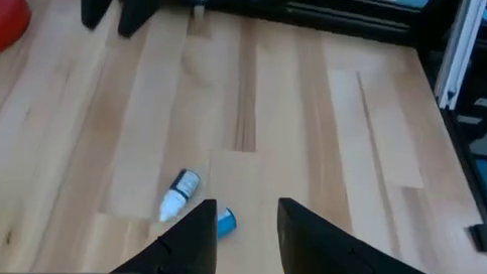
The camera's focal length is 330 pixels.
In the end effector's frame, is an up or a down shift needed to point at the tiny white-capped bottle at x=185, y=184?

down

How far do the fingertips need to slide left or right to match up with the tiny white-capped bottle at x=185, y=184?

left: 4.0 cm

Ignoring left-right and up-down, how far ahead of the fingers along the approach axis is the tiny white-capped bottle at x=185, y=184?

14.9 cm

